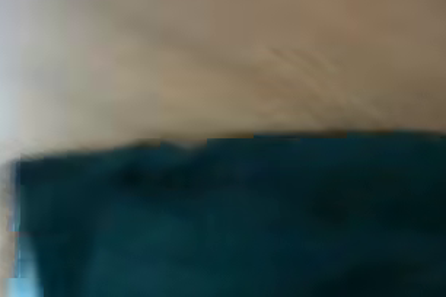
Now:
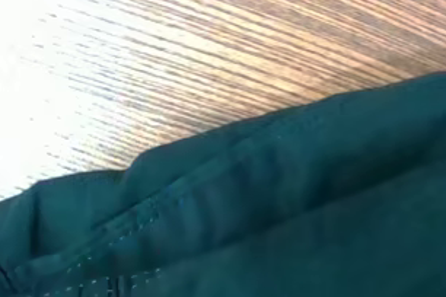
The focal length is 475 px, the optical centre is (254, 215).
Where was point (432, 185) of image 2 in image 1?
[346, 205]
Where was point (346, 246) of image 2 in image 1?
[285, 242]
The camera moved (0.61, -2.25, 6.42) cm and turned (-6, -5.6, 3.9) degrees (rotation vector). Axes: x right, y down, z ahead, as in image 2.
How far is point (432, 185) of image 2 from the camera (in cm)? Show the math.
Match in image 1: (346, 205)
Lens distortion: small
Without the rotation = (346, 205) rotated by (6, 5.6, -3.9) degrees = (394, 146)
Disparity in y = 146 - 185 = -39 px
Pixels from centre = 146 - 215 = -69 px
Depth = (focal length * move down - pixels from centre * move ahead) / disparity = (475 * (-2.25) - (-69) * 6.42) / (-39) = (-1068.75 - (-442.98)) / (-39) = -625.77 / (-39) = 16.0 cm
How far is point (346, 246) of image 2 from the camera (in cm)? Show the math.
Match in image 1: (285, 242)
Lens distortion: small
Without the rotation = (285, 242) rotated by (6, 5.6, -3.9) degrees = (332, 188)
Disparity in y = 188 - 246 = -58 px
Pixels from centre = 188 - 215 = -27 px
Depth = (focal length * move down - pixels from centre * move ahead) / disparity = (475 * (-2.25) - (-27) * 6.42) / (-58) = (-1068.75 - (-173.34)) / (-58) = -895.41 / (-58) = 15.4 cm
